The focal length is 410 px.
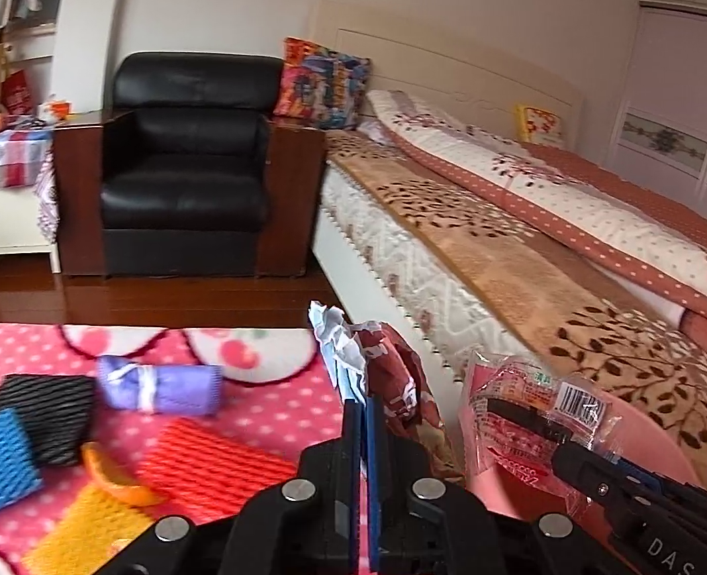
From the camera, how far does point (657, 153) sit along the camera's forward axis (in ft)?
7.158

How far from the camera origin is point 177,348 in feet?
1.054

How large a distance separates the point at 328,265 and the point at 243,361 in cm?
101.6

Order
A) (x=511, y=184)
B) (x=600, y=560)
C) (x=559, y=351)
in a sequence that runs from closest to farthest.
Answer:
(x=600, y=560) → (x=559, y=351) → (x=511, y=184)

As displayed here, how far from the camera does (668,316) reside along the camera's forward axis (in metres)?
0.536

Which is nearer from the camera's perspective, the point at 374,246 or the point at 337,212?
the point at 374,246

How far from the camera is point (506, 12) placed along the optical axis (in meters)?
1.826

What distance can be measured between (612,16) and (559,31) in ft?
2.110

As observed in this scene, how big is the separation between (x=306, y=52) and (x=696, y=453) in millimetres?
1788

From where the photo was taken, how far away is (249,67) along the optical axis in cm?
153.5

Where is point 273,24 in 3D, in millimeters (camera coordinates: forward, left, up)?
(1582, 373, 1218)

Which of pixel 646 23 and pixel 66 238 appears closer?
pixel 66 238

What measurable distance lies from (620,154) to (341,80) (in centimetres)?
225.6

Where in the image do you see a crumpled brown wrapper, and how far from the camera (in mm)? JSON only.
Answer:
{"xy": [394, 378], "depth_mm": 135}

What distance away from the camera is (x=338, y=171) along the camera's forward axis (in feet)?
4.129

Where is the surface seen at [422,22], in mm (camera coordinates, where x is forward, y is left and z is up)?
(1712, -333, 1328)

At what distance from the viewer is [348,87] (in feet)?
5.354

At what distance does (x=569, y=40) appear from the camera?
2009 millimetres
